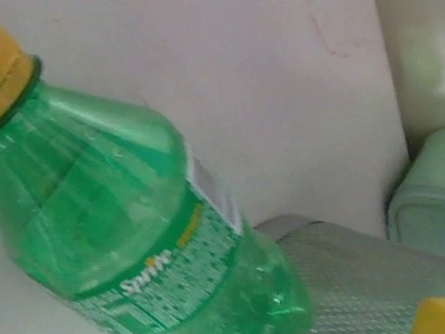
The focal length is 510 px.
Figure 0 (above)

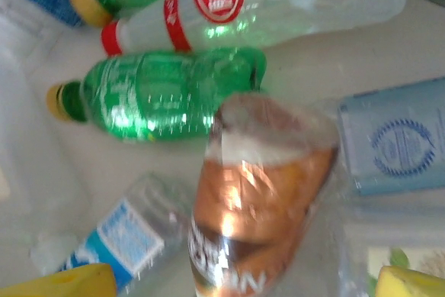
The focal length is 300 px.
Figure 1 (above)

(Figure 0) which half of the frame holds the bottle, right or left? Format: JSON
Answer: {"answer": "left"}
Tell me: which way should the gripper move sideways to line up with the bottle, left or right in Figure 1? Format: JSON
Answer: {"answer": "left"}
